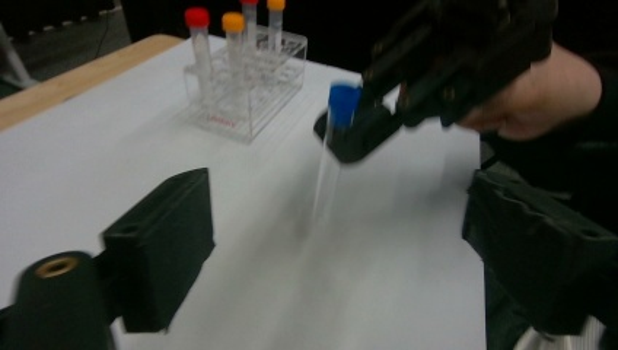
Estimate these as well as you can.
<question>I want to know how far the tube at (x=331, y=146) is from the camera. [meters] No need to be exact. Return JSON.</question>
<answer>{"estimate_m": 0.18}</answer>
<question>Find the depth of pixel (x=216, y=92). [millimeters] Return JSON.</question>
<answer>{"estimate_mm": 343}</answer>
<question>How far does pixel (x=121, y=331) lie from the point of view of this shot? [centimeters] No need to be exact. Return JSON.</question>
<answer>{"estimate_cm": 21}</answer>
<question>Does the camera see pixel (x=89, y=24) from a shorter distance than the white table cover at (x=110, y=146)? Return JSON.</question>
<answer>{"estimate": false}</answer>
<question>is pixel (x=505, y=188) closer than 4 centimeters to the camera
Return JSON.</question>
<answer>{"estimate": false}</answer>
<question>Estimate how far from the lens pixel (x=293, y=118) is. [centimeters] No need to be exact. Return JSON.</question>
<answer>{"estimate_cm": 41}</answer>
